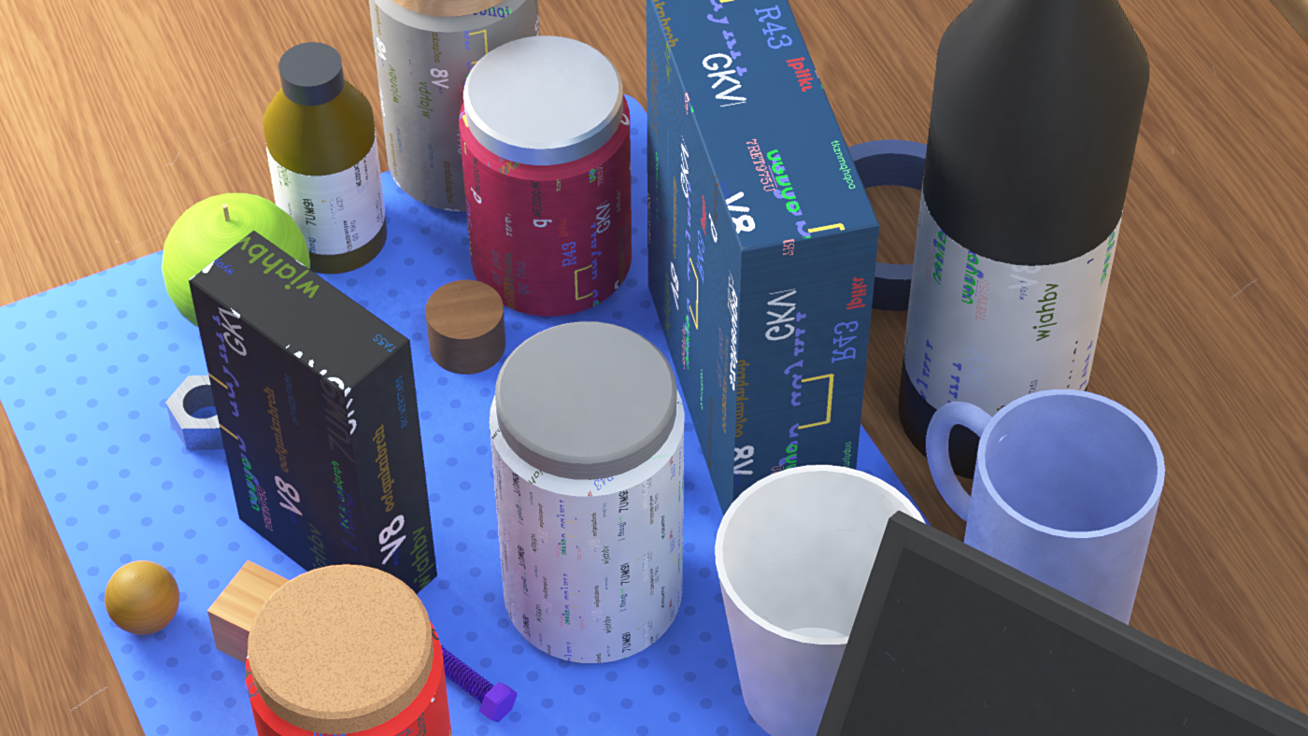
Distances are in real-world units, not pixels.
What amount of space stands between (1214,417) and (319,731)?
48.8cm

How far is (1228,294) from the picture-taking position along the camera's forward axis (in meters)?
1.32

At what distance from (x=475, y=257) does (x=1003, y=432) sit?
30.0cm

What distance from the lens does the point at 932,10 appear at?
1.45m

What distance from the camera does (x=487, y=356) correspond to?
1280 mm

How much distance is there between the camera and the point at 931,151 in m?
1.12

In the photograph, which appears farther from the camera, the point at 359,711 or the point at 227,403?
the point at 227,403

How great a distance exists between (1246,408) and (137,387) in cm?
53.8

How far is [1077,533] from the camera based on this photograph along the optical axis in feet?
3.59

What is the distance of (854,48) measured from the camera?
1430 mm

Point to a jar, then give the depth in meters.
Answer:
(589,490), 1.076 meters

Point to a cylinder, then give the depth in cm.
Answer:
(465, 327), 127.0 cm

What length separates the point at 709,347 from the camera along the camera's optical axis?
118.1 centimetres

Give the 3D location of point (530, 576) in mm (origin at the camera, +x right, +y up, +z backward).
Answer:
(-54, -90, -1137)

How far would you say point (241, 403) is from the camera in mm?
1142

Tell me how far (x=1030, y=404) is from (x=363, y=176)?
1.167ft

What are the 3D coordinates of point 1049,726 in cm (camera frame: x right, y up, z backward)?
(14.6, -13.2, -96.9)

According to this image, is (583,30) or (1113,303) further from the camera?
(583,30)

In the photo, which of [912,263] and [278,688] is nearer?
[278,688]
